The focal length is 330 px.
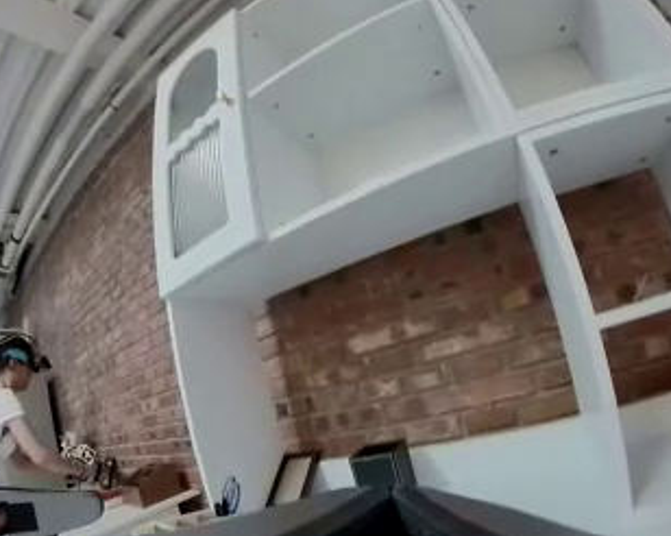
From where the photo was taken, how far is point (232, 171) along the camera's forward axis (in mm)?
590

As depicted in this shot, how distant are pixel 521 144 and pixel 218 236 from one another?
491 millimetres

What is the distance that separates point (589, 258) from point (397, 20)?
56.3 centimetres

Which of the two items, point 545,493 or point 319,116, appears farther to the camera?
point 319,116

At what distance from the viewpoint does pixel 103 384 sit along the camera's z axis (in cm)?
142.9

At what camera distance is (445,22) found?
1.497 feet

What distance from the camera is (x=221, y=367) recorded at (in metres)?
0.704

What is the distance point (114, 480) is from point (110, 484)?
0.055m

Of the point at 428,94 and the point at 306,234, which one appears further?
the point at 428,94

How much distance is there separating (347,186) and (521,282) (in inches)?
17.16

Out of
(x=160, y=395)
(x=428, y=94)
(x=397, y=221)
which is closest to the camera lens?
(x=397, y=221)

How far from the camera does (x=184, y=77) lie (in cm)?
77.8

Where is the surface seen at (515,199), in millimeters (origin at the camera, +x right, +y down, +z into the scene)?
(325, -137, 555)

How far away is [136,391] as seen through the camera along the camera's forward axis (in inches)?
49.20

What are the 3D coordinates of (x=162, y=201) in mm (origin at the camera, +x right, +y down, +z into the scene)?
(-379, -152, 708)

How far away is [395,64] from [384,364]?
634 millimetres

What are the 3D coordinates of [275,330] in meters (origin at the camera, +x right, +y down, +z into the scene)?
(-0.166, 0.167, 0.895)

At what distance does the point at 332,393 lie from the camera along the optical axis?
77.5 centimetres

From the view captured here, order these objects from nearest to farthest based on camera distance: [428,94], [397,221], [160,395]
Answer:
[397,221] → [428,94] → [160,395]

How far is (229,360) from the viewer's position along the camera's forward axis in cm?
73.4

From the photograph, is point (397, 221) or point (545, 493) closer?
point (545, 493)

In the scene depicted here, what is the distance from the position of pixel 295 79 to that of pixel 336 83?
82 millimetres

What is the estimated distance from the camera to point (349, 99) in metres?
0.685
